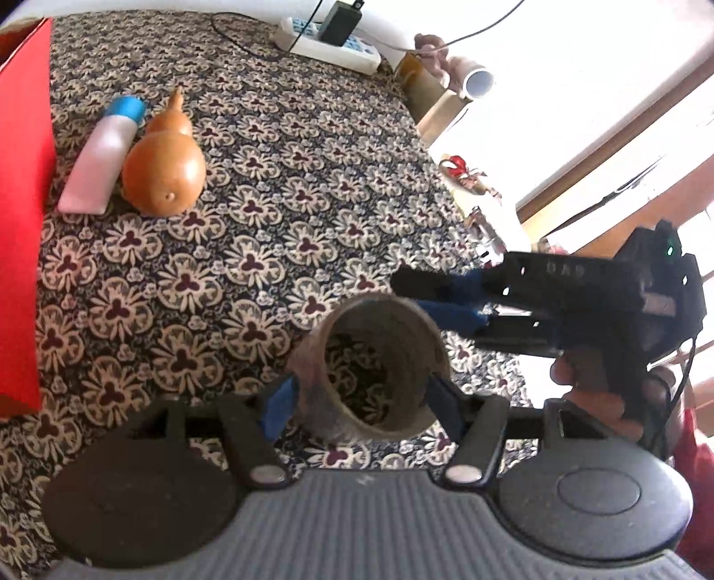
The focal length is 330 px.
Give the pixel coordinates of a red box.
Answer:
(19, 222)

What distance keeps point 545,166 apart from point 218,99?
1136 millimetres

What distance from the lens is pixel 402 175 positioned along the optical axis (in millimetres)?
358

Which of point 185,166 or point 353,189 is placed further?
point 353,189

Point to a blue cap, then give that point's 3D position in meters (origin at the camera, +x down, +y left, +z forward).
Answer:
(127,109), at (-0.155, 0.197, 0.186)

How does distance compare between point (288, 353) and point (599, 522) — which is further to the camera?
point (288, 353)

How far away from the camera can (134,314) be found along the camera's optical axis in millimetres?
163

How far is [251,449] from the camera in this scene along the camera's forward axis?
0.067m

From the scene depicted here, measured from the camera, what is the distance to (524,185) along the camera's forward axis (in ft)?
3.715

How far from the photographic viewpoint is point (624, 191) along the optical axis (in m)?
1.162

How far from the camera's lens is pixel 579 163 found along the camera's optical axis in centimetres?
103.9

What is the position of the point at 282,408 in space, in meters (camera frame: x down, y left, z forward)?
(0.039, 0.030, 0.110)

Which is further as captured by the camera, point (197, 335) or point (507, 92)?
point (507, 92)

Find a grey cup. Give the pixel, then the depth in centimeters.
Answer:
(370, 370), 23.1 centimeters

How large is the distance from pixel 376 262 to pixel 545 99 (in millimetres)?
849

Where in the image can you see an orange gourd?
(163, 167)

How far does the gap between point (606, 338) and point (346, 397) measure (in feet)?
0.523

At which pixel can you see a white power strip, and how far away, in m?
[339, 56], 0.401 m

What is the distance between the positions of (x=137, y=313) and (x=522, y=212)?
1.428 meters

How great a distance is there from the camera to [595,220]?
4.344ft

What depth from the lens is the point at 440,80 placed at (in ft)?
1.436

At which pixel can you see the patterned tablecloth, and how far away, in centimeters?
[277, 214], 25.1 centimeters

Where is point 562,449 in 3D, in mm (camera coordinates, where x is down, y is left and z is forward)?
(35, -46, 63)
